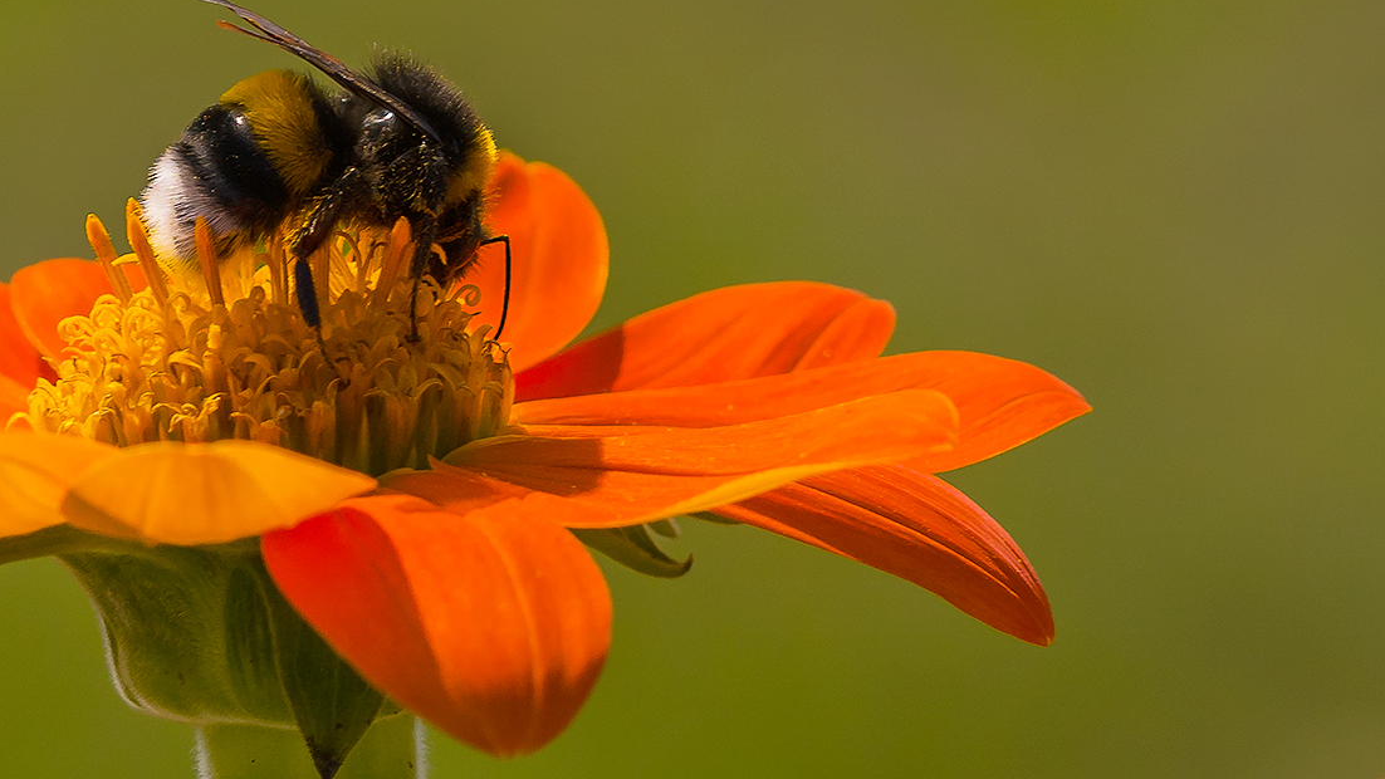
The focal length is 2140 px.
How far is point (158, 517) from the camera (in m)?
0.074
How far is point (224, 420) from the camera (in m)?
0.094
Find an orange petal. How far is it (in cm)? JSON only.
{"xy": [959, 376], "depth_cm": 9.7}
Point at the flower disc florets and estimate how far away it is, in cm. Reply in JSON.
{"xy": [277, 359], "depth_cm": 9.7}
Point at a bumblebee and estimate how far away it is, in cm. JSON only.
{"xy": [328, 163], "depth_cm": 10.0}
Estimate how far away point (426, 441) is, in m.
0.097
